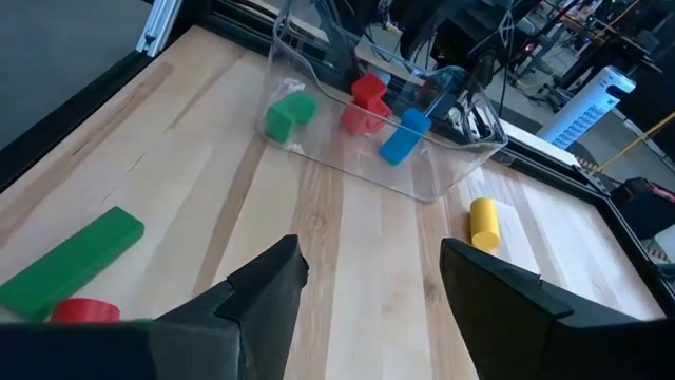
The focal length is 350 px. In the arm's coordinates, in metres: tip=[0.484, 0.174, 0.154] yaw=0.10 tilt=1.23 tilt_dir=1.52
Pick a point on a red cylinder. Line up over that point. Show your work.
Red cylinder: pixel (76, 309)
Spot straight below the gripper: below the picture
Error right in the picture ≈ -0.104 m
Error up in the picture ≈ 0.017 m
Picture right, in the arm's axes = (cos(yaw), sin(yaw)) = (cos(0.10), sin(0.10)) = (0.995, 0.100)
Picture up, in the arm's axes = (-sin(yaw), cos(yaw)) = (-0.100, 0.995)
Move = error right × picture right + error up × picture up = -0.104 × (0.995, 0.100) + 0.017 × (-0.100, 0.995) = (-0.105, 0.007) m
Target = tip + move = (0.484, 0.174) + (-0.105, 0.007) = (0.379, 0.181) m
Distance to move = √((-0.105)² + 0.007²) = 0.105 m
Lined up before moving (within 0.02 m)? 0.105 ≥ 0.02, so no
